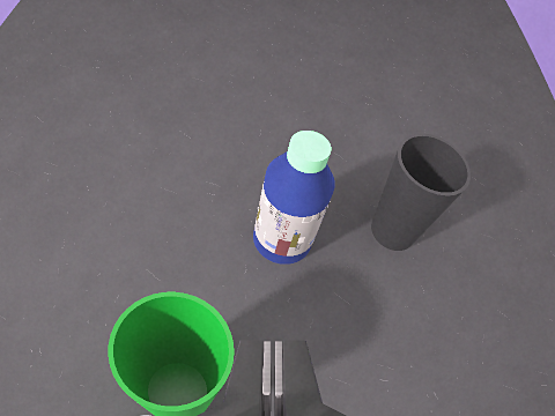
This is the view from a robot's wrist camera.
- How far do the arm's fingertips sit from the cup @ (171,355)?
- 264 mm
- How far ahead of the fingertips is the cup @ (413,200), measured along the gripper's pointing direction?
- 279 mm
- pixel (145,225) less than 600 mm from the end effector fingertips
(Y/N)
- Y
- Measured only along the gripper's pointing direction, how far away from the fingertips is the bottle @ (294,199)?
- 253 mm
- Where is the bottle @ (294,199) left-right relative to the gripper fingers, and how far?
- 14 mm to the right
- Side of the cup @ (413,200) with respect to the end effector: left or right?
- right
